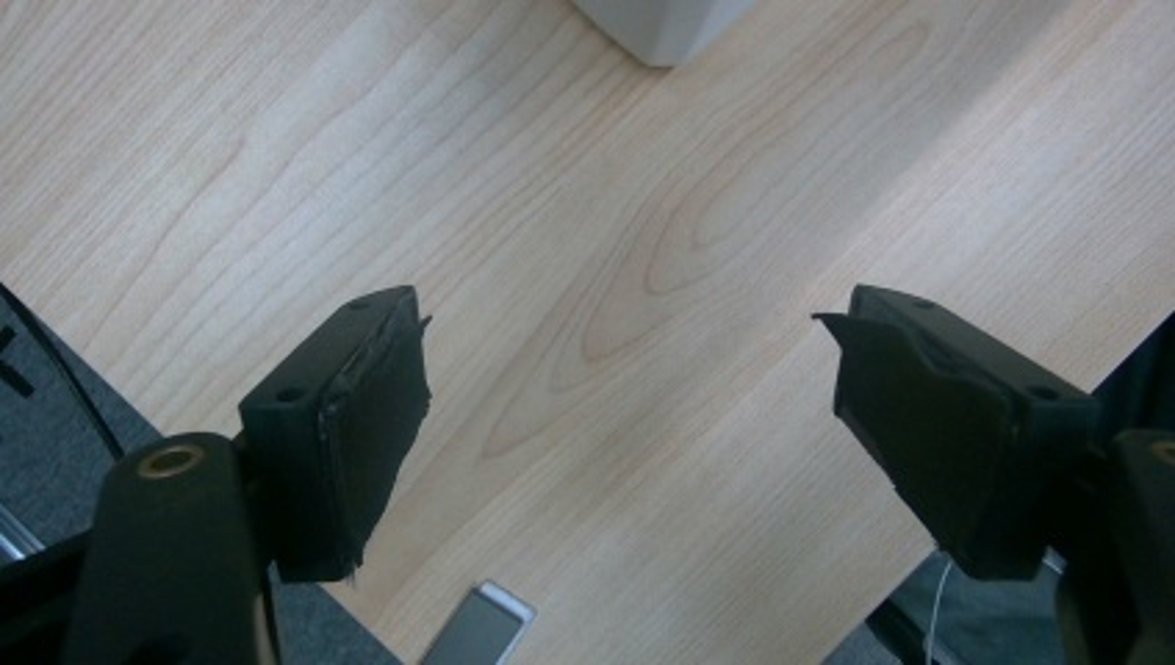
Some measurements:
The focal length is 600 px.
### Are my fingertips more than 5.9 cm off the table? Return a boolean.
True.

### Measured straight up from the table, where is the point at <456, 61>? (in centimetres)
It's 0.0 cm up.

